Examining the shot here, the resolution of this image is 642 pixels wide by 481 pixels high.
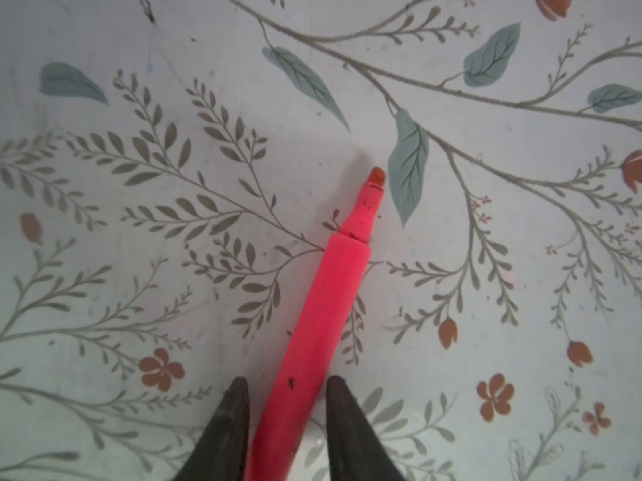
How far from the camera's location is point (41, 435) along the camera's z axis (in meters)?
0.08

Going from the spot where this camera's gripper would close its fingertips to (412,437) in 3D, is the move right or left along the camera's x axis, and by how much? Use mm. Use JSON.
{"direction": "right", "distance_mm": 46}

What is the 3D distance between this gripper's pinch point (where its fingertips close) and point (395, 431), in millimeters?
46

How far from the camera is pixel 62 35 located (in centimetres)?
8.3

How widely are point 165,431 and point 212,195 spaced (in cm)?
8.1

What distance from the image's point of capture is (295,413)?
8.9cm

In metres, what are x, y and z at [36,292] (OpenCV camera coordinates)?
(-0.098, 0.017, 0.082)

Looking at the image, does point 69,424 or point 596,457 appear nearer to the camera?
point 69,424

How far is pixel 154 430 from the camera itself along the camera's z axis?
0.296 ft

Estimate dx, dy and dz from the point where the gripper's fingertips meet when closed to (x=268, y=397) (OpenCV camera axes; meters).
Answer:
(-0.008, 0.004, 0.004)

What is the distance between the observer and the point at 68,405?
85mm

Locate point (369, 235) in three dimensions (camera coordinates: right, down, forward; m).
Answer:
(0.017, -0.002, 0.101)

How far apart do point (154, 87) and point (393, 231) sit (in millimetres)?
99

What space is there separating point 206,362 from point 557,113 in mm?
163

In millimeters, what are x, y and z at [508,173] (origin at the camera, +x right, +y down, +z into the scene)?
(73, -25, 115)

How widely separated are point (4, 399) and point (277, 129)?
0.424ft

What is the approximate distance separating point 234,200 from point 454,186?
8.4 cm

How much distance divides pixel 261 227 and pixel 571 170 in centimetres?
12.6

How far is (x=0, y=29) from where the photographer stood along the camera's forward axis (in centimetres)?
7.9

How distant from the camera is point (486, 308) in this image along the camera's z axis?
0.374 feet

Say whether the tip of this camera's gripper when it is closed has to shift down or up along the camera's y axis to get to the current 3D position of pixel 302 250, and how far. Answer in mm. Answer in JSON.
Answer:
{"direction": "up", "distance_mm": 47}

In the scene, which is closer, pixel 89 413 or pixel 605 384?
pixel 89 413

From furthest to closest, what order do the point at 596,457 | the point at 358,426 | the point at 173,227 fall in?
the point at 596,457 → the point at 173,227 → the point at 358,426

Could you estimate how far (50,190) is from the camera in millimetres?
83

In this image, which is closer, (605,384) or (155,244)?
(155,244)

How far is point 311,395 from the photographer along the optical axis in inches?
3.58

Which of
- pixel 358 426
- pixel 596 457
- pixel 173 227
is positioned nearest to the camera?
pixel 358 426
